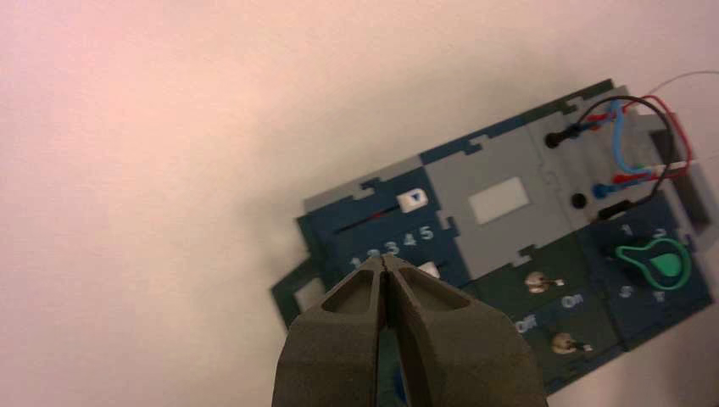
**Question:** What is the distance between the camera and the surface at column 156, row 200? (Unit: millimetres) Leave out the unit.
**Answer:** 344

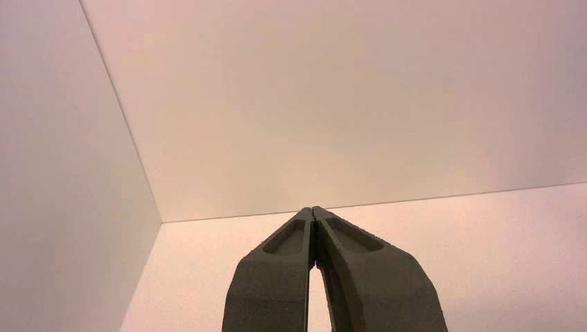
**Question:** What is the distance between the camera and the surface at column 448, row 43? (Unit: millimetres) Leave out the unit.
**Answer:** 491

